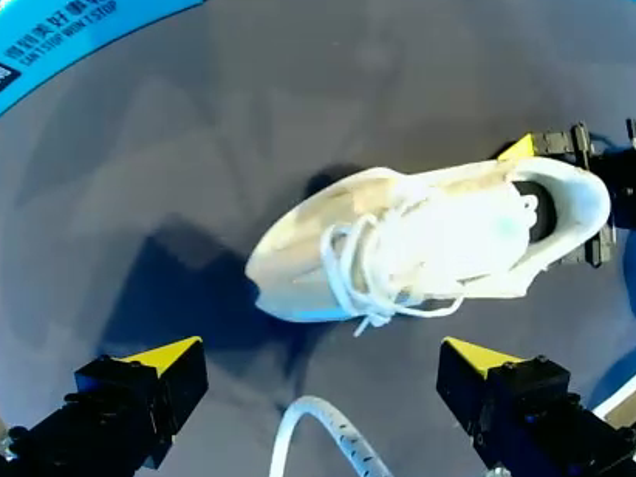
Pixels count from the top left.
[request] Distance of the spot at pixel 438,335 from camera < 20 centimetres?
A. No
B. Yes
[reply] A.
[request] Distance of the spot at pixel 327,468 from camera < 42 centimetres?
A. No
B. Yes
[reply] B.
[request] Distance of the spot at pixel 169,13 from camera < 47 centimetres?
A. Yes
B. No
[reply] A.
